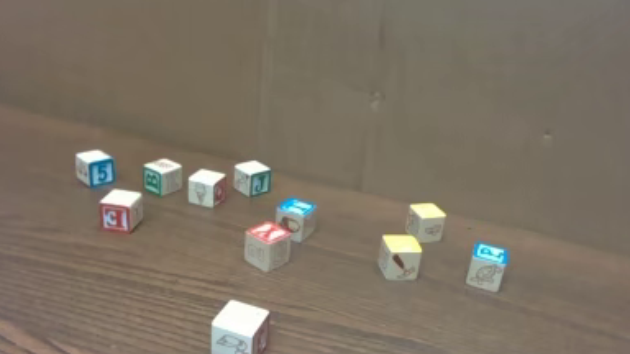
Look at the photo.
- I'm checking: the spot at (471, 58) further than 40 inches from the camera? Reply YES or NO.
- NO.
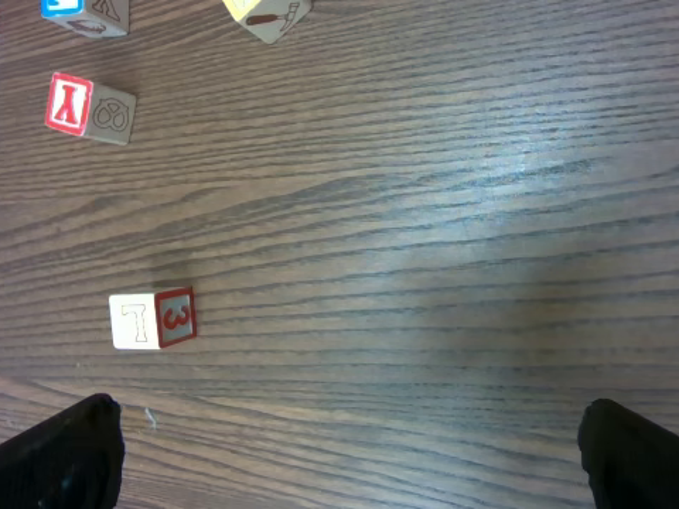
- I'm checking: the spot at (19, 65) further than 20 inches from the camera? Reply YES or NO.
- NO.
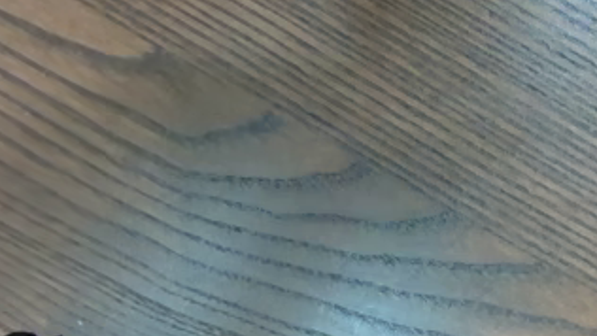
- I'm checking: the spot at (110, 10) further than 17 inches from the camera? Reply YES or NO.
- NO.
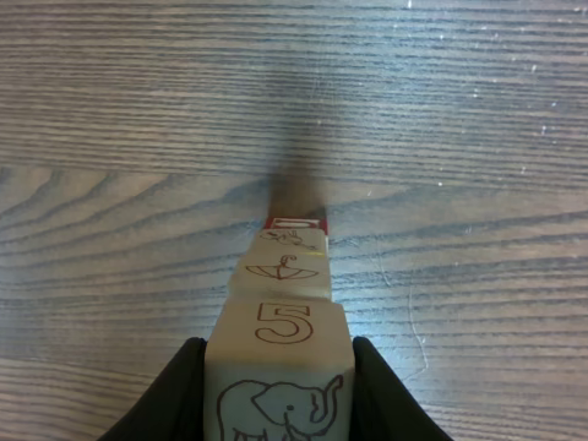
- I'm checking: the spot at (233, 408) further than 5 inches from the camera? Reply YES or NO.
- NO.
